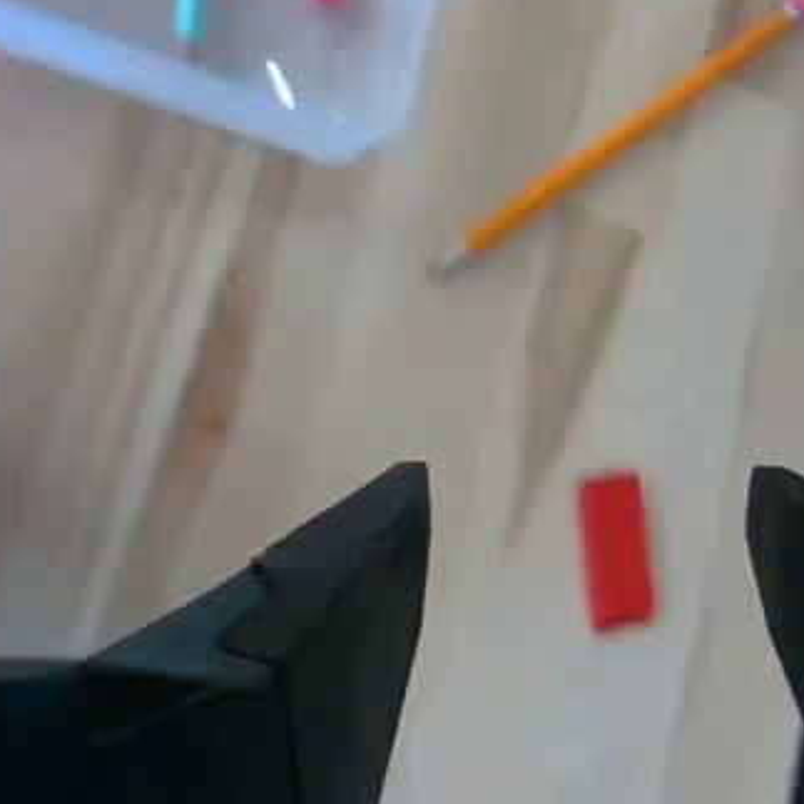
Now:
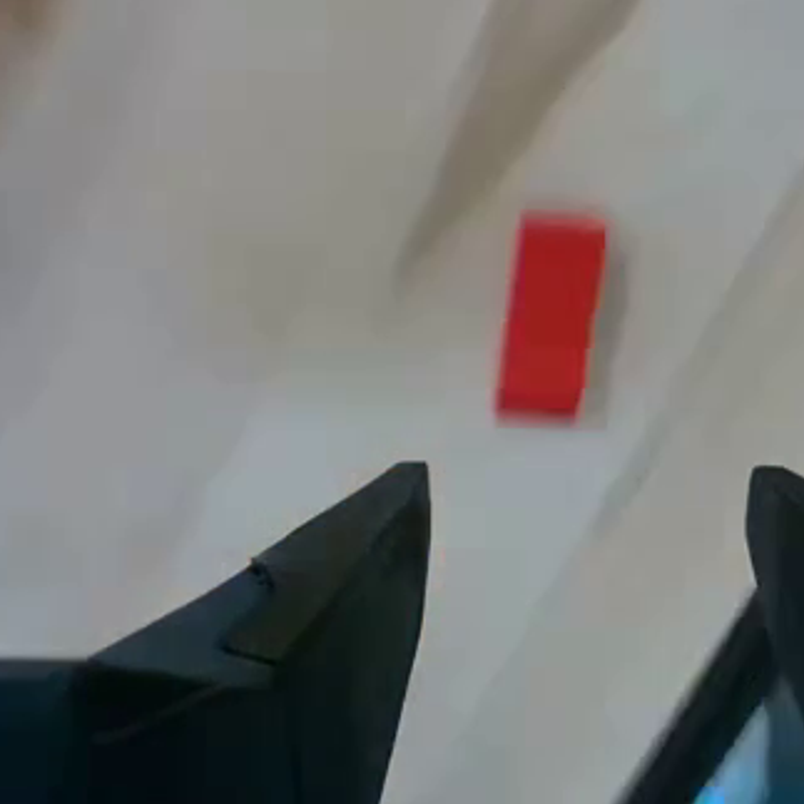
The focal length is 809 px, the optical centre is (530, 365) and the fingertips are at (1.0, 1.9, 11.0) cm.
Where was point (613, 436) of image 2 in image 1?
[678, 628]
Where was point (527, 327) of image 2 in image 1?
[601, 557]
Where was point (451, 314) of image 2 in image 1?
[547, 563]
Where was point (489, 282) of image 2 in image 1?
[565, 535]
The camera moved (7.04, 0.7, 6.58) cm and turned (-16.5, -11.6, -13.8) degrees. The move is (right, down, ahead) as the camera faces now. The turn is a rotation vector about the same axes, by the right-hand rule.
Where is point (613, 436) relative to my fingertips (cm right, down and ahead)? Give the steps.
Match in image 1: (678, 628)
Lens distortion: small
With the camera's turn undone = (678, 628) rotated by (16.5, 11.6, 13.8) degrees = (801, 441)
Shift in x = 801 − 613 = 188 px
Pixels from centre = 801 − 530 = 271 px
Depth = (focal length × move right − pixels from centre × move ahead) ÷ shift = (809 × 7.04 − 271 × 6.58) ÷ 188 = (5695.36 − 1783.18) ÷ 188 = 3912.18 ÷ 188 = 20.8 cm
Right of the camera = (x − centre x) × depth ÷ focal length = (613 − 530) × 20.8 ÷ 809 = 2.1 cm
Down from the camera = (y − centre y) × depth ÷ focal length = (436 − 365) × 20.8 ÷ 809 = 1.8 cm
From the fingertips = (right, down, depth) − fingertips = (2.1, 1.8, 20.8) − (1.0, 1.9, 11.0) = (1.1, -0.1, 9.8) cm
If I closed now, would that point be between the fingertips? no
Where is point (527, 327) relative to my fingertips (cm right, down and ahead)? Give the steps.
Match in image 1: (601, 557)
Lens distortion: small
With the camera's turn undone = (601, 557) rotated by (16.5, 11.6, 13.8) degrees = (745, 356)
Shift in x = 745 − 527 = 218 px
Pixels from centre = 745 − 530 = 215 px
Depth = (focal length × move right − pixels from centre × move ahead) ÷ shift = (809 × 7.04 − 215 × 6.58) ÷ 218 = (5695.36 − 1414.7) ÷ 218 = 4280.66 ÷ 218 = 19.6 cm
Right of the camera = (x − centre x) × depth ÷ focal length = (527 − 530) × 19.6 ÷ 809 = -0.1 cm
Down from the camera = (y − centre y) × depth ÷ focal length = (327 − 365) × 19.6 ÷ 809 = -0.9 cm
From the fingertips = (right, down, depth) − fingertips = (-0.1, -0.9, 19.6) − (1.0, 1.9, 11.0) = (-1.1, -2.8, 8.6) cm
If I closed now, would that point be between the fingertips? no
